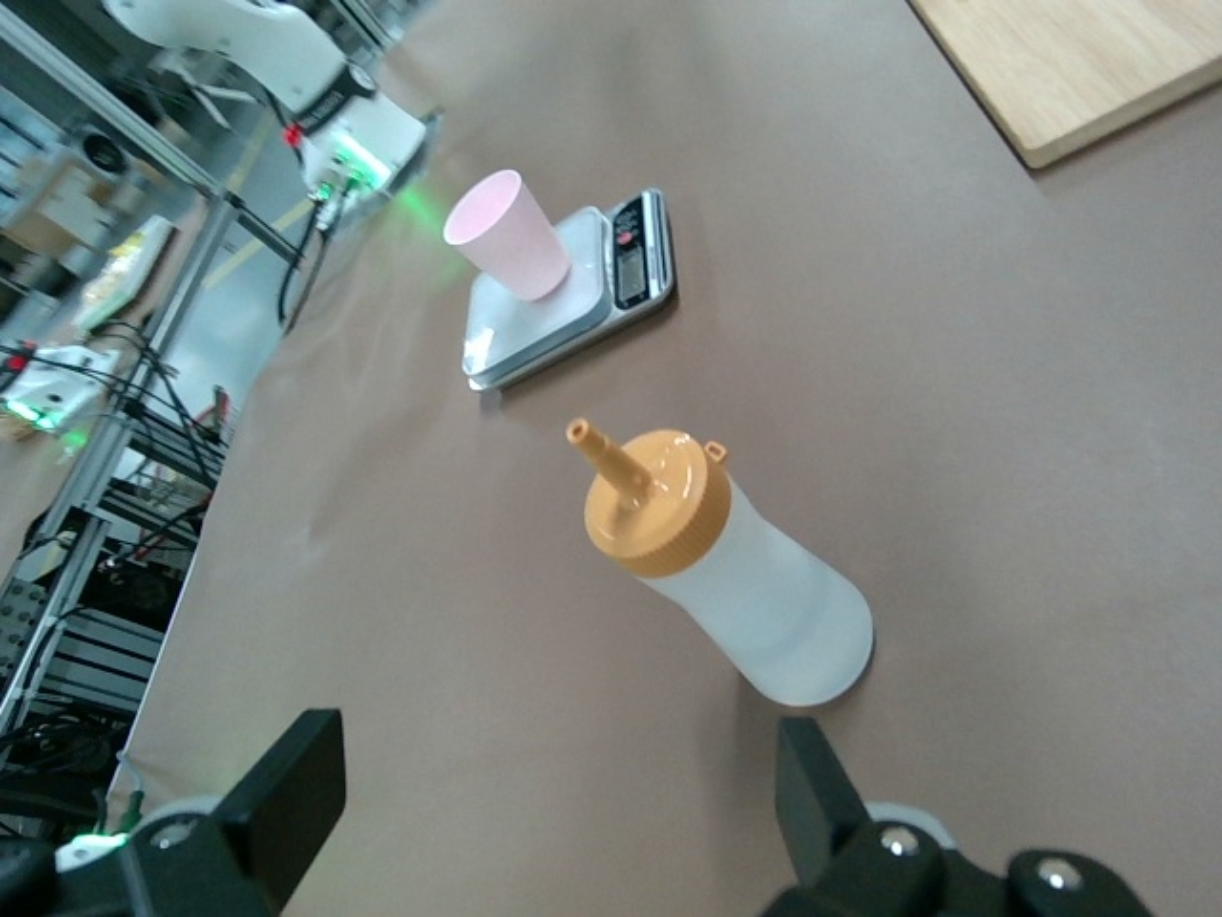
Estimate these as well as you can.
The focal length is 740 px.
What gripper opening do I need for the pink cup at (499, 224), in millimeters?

67 mm.

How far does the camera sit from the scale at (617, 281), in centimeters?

60.1 cm.

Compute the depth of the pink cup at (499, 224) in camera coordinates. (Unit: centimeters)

55.2 cm.

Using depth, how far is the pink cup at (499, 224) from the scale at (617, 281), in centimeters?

10.6 cm.

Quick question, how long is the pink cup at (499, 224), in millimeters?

103 mm.

